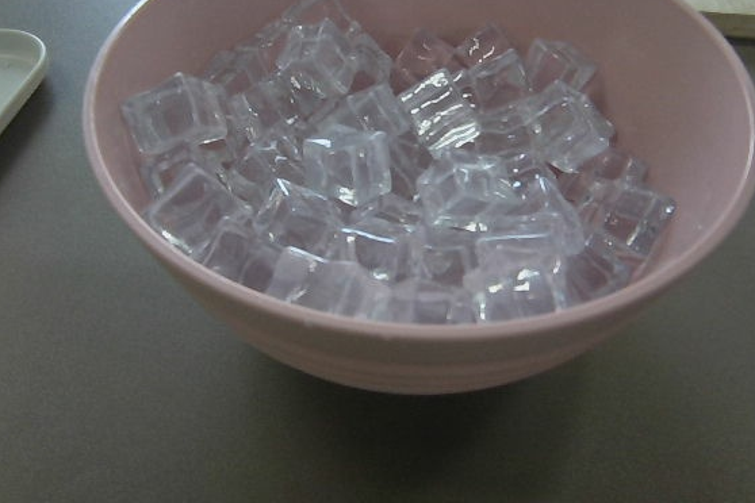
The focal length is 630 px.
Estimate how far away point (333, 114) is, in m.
0.238
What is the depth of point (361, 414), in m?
0.218
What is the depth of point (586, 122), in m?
0.226
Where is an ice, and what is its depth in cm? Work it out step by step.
Location: (175, 114)
Opposite edges: (127, 123), (219, 101)
Size in the image = sqrt((219 - 127)^2 + (123 - 101)^2) = 95 px
Physical size ≈ 3.0 cm
Depth = focal length * physical size / size in the image = 630 * 3.0 / 95 = 19.9 cm
